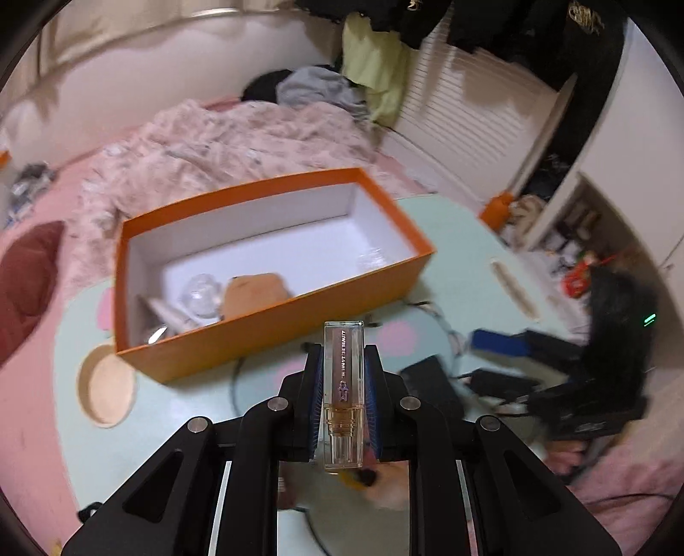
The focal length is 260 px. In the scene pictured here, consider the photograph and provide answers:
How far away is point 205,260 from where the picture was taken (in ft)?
0.78

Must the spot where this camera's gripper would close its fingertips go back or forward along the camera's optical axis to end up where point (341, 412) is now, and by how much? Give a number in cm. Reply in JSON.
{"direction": "back", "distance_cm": 2.6}

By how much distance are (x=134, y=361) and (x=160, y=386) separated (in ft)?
0.18

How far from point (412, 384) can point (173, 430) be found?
18.5cm

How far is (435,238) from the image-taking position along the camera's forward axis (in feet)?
1.05

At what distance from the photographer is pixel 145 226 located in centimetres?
18.2

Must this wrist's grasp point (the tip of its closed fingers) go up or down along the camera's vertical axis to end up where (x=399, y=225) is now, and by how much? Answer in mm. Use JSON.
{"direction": "up", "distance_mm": 90}

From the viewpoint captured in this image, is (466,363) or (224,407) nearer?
(224,407)

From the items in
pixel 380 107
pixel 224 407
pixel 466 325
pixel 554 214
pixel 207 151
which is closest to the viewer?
pixel 224 407

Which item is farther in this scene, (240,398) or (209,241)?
(209,241)

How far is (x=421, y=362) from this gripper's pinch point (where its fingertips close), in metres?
0.09

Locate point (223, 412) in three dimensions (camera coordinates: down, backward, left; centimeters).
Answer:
(9.4, -16.6, 8.7)

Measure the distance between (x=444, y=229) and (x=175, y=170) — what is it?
527mm

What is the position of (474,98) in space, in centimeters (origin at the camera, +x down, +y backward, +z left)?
(-59.0, -58.4, -41.7)

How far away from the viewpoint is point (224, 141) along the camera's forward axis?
2.446 feet

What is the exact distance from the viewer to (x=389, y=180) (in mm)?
670

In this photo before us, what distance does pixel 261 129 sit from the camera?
79.7 centimetres

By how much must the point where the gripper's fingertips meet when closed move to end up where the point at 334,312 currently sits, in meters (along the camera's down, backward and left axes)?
(-0.016, -0.072, 0.005)

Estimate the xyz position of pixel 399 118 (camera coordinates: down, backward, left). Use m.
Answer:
(-0.680, -0.883, -0.238)

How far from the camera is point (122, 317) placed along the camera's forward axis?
14.5 centimetres

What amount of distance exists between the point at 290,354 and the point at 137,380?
139mm

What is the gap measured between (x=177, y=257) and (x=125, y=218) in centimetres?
53.7

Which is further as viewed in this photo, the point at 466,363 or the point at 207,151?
the point at 207,151

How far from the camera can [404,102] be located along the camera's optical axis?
2.711ft

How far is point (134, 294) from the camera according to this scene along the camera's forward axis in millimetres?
181

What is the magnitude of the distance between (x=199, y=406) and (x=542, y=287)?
823mm

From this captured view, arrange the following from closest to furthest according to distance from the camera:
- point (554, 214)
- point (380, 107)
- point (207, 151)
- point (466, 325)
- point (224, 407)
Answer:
point (224, 407), point (466, 325), point (554, 214), point (207, 151), point (380, 107)
